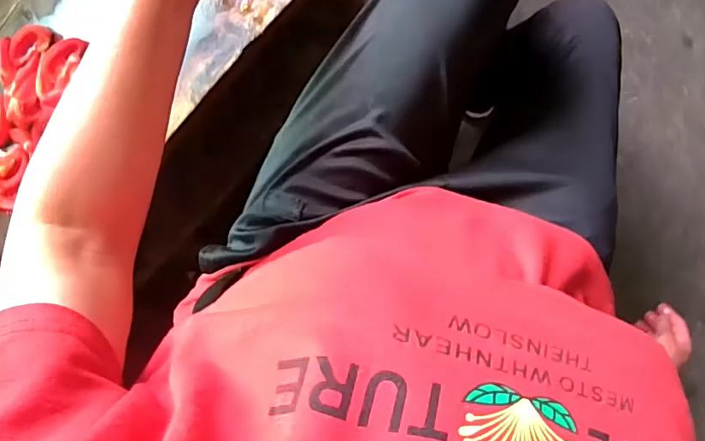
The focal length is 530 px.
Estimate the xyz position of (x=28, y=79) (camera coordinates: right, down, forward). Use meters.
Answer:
(-0.374, -0.152, 0.510)

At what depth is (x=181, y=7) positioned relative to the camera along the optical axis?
324 millimetres

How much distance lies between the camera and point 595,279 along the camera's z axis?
0.405 m

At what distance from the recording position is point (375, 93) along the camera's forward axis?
0.371 m

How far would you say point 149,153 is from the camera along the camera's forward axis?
0.318 meters

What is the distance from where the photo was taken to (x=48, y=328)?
0.211 m

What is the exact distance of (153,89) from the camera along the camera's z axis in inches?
12.32

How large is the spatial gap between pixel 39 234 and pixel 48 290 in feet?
0.141

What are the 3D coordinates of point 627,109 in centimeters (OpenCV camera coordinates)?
(56.0, -19.9, 94.2)

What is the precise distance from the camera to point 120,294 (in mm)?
291

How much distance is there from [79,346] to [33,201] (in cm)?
10.7

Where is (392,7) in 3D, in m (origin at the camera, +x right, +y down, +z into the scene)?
(0.031, -0.155, 0.364)

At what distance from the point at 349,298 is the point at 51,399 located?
138 millimetres

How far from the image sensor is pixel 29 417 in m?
0.175

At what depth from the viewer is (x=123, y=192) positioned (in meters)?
0.296
